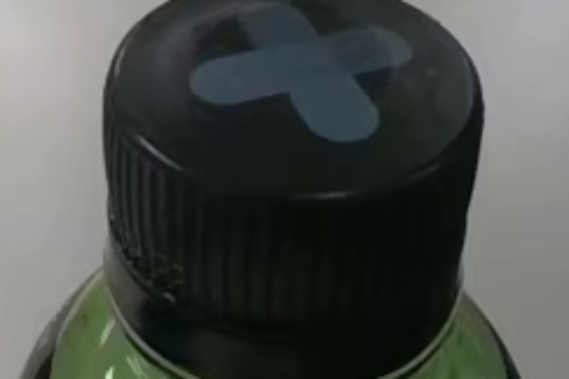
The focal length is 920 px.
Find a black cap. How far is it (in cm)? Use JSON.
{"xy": [270, 188], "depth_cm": 6.3}
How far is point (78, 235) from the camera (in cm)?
34.3
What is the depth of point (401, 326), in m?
0.073
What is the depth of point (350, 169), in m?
0.064
